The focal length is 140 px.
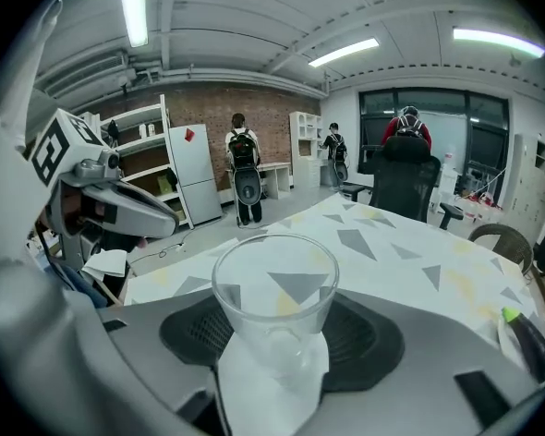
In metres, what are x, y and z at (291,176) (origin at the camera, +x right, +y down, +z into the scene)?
(0.497, -1.093, 3.600)

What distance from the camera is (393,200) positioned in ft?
2.690

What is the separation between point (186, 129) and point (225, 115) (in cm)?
109.8

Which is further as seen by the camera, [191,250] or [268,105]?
[268,105]

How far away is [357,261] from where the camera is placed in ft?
0.764

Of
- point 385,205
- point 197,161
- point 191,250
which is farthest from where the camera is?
point 197,161

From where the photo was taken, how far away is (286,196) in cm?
304.9

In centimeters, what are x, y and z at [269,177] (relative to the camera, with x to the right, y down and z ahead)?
(-7.2, -85.6, 291.2)

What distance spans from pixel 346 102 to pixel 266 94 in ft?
6.771

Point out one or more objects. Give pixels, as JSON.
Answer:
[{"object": "upright clear glass", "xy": [274, 274]}]

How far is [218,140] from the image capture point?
2.464 meters

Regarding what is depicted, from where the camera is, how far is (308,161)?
3006mm

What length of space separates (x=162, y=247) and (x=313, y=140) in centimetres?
399.4

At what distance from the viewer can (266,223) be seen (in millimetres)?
2058

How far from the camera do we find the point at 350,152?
3.183 meters

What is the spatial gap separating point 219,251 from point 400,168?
47.14 inches

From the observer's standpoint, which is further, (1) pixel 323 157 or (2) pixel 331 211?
(1) pixel 323 157

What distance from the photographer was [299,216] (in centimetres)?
42.9
